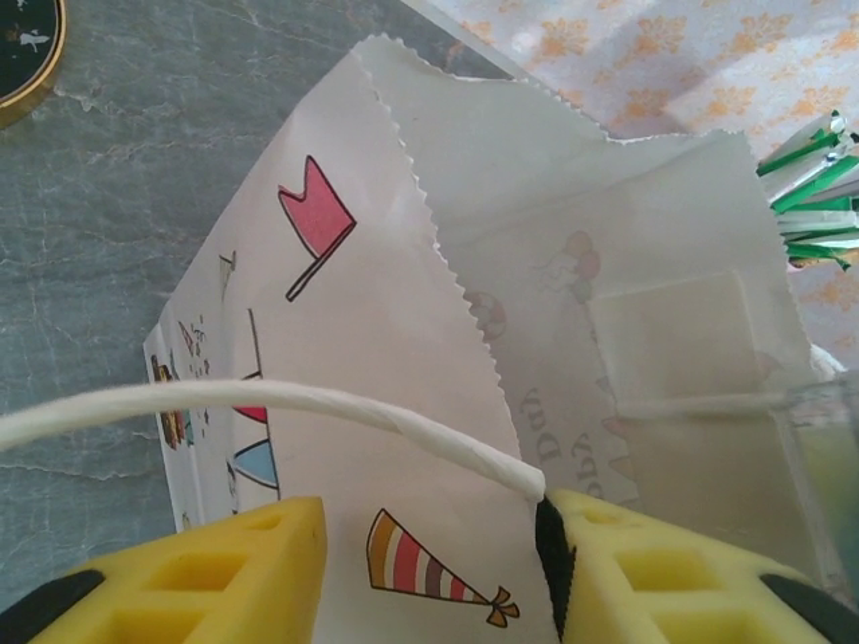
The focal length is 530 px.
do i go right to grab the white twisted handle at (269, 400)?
No.
